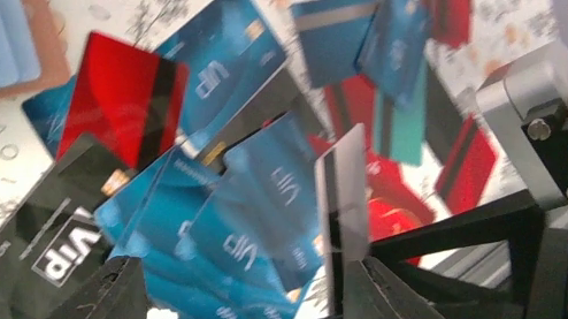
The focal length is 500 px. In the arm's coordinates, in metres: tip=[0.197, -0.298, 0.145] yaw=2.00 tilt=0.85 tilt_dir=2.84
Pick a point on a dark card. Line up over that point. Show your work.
Dark card: pixel (47, 250)
Spot straight below the gripper: (48, 232)
Error right in the picture ≈ 0.000 m
Error up in the picture ≈ -0.008 m
Picture right, in the arm's axes = (cos(yaw), sin(yaw)) = (cos(2.00), sin(2.00)) = (-0.416, 0.909)
Picture up, in the arm's axes = (-sin(yaw), cos(yaw)) = (-0.909, -0.416)
Move = error right × picture right + error up × picture up = 0.000 × (-0.416, 0.909) + (-0.008) × (-0.909, -0.416) = (0.007, 0.003) m
Goal = tip + move = (0.197, -0.298) + (0.007, 0.003) = (0.204, -0.295) m
Distance to move = √(0.007² + 0.003²) = 0.008 m
Lined up already (within 0.02 m)? 0.008 < 0.02, so yes
